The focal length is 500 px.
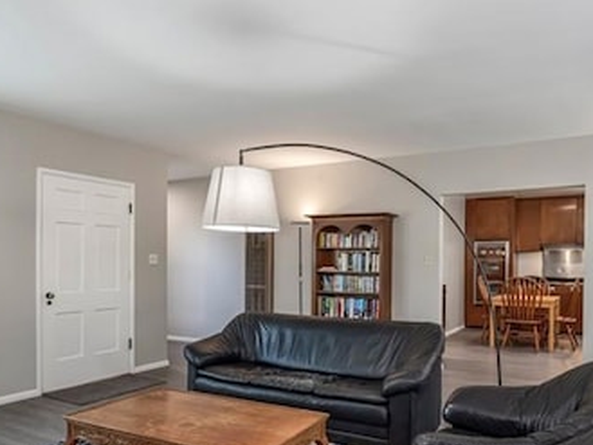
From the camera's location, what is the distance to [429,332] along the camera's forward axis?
3.62 meters

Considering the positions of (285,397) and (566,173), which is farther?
(566,173)

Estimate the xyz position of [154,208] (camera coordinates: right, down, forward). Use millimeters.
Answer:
(-1607, -138, 6011)

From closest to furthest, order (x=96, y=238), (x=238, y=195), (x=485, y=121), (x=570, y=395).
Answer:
(x=570, y=395), (x=238, y=195), (x=485, y=121), (x=96, y=238)

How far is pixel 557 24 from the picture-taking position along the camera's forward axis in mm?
2651

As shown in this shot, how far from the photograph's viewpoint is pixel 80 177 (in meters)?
5.25

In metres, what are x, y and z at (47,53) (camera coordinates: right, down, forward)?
(-1.52, -1.03, 3.39)

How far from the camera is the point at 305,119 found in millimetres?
4635

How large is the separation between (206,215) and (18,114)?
2691mm

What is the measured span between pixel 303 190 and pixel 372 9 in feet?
13.3

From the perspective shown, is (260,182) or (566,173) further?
(566,173)

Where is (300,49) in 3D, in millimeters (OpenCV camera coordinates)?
(44, -1043, 3155)

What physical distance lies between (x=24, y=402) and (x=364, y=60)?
408 cm

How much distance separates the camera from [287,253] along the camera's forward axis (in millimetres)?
6699

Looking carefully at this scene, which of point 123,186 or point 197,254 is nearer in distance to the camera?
point 123,186

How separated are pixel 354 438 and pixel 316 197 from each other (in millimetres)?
3755

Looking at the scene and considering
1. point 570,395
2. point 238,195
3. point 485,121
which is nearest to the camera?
point 570,395

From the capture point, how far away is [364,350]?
377cm

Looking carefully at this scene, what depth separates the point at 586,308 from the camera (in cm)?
466

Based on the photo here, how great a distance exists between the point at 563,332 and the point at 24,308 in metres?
7.59

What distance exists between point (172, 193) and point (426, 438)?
21.9 ft

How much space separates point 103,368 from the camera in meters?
5.35

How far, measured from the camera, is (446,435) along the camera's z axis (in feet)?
6.55
